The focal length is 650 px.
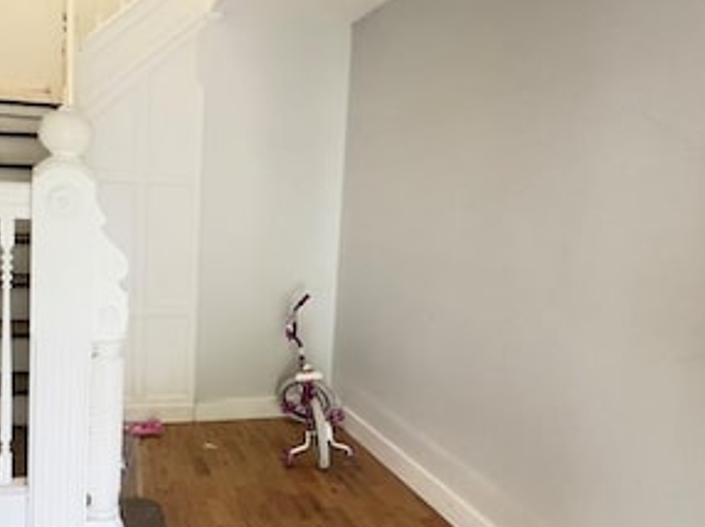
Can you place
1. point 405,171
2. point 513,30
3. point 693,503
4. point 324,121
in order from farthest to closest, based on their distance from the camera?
point 324,121
point 405,171
point 513,30
point 693,503

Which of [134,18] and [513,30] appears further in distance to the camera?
[134,18]

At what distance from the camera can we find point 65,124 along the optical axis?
1245 mm

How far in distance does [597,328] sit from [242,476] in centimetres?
158

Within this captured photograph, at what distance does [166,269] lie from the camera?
332cm

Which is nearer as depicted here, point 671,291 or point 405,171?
point 671,291

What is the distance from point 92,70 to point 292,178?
3.87 feet

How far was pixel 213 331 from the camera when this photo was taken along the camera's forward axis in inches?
137

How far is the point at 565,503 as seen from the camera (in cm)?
207

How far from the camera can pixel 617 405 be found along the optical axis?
1.93m

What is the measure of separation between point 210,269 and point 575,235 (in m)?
1.96

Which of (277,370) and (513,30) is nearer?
(513,30)

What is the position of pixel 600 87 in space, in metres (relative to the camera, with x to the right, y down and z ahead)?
(0.66, -0.49, 2.03)

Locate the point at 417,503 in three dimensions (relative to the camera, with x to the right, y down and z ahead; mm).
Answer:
(232, 987, 2742)

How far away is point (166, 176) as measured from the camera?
3.29 meters

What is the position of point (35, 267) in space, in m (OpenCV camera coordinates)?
(-0.66, 0.01, 1.25)

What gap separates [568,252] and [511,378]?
0.48 m

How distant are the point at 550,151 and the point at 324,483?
1.62m

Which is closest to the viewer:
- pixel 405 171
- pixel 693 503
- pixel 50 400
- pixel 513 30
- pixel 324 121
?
pixel 50 400

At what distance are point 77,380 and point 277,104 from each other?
2.48 meters

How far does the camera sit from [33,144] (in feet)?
11.0

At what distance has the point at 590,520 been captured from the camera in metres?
1.99

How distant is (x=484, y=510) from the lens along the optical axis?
2432 mm
